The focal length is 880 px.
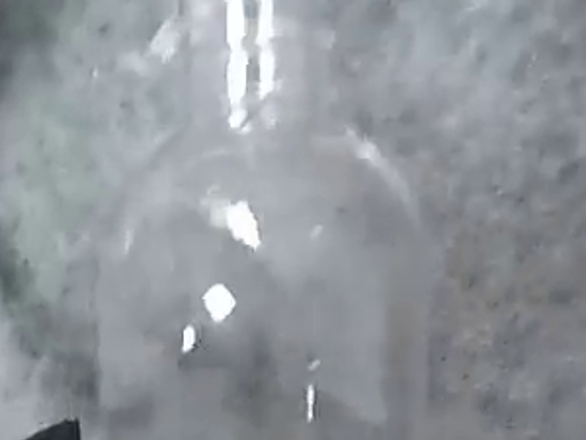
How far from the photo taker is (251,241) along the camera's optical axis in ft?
0.426

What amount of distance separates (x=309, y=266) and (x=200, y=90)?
0.098 ft

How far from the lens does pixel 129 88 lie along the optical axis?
4.88 inches

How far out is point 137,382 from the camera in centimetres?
13.1

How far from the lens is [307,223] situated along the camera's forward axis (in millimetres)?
130

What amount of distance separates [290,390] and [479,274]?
0.109 ft

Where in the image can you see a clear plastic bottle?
(254, 274)

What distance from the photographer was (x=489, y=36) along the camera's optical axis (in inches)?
5.05

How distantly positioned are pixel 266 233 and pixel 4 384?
47 mm

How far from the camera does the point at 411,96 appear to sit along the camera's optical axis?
12.9 centimetres

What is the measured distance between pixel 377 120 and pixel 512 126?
1.9 cm

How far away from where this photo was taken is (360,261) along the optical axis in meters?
0.132

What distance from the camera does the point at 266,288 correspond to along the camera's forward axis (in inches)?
5.07

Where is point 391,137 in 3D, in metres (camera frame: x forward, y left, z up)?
(0.130, -0.014, 0.011)

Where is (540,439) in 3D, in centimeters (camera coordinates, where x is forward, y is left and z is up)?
(14.4, -3.9, -3.5)

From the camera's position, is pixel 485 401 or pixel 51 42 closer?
pixel 51 42
